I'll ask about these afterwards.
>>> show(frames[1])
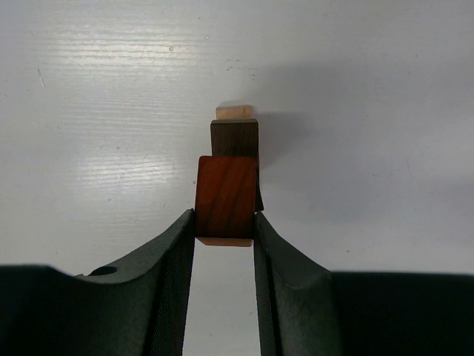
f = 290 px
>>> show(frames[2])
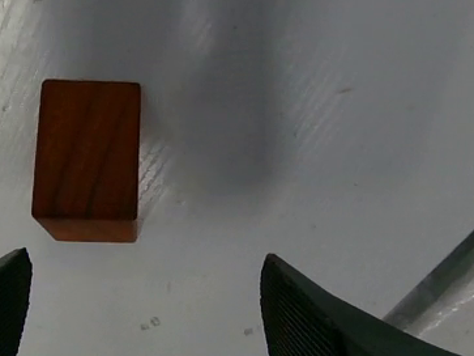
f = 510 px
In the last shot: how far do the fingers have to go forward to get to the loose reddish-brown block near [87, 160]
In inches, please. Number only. 0.8
